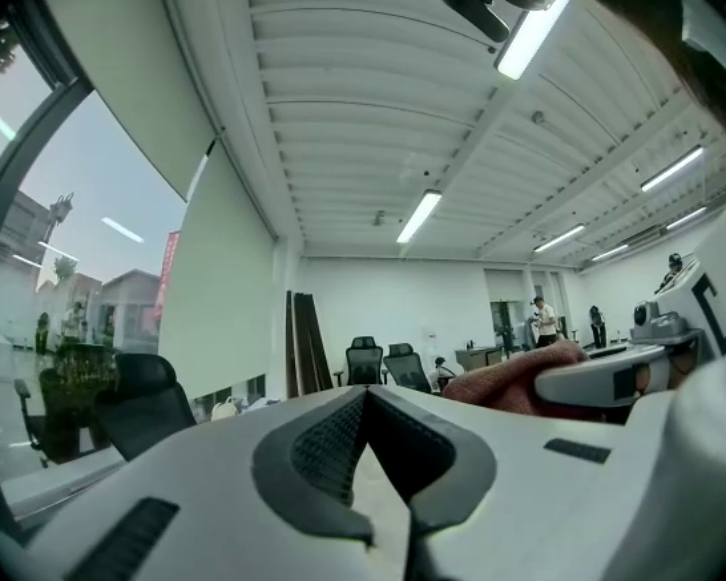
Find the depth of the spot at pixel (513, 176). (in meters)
2.065 meters.
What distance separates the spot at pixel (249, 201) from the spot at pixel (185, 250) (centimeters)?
115.0 centimeters.
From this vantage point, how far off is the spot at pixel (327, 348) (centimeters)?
351.6 centimeters.
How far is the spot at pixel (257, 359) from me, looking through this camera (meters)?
2.065 meters.
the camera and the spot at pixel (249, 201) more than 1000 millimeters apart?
Yes.
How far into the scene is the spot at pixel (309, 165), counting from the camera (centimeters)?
203.4 centimeters.
